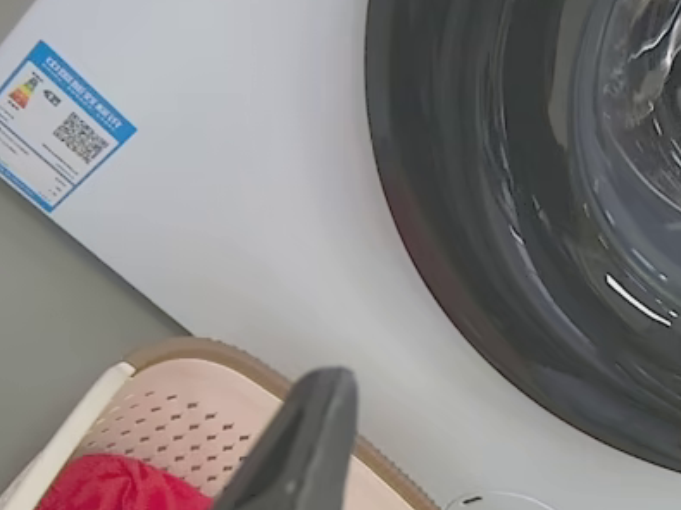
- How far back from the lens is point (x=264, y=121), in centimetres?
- 50.6 centimetres
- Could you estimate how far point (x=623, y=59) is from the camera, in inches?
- 16.6 inches
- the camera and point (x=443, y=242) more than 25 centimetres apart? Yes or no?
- yes
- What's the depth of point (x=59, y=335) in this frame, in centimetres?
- 59.8 centimetres
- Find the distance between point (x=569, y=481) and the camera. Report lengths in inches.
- 23.9 inches
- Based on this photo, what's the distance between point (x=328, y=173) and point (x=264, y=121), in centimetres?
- 4.6 centimetres
